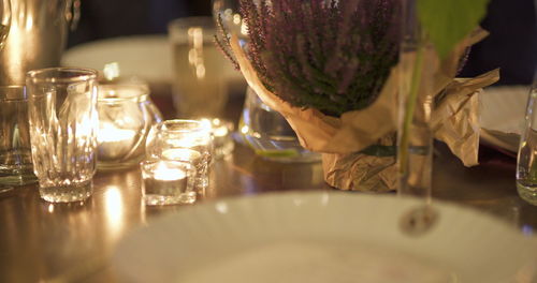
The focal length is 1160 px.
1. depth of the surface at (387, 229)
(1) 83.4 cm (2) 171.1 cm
1
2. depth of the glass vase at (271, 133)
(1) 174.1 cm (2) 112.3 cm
2
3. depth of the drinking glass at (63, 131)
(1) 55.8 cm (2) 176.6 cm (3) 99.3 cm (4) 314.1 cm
3
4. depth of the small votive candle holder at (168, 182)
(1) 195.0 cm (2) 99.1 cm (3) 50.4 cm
2
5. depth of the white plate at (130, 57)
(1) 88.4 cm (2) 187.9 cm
2
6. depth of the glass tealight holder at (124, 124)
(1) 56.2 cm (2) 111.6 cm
2
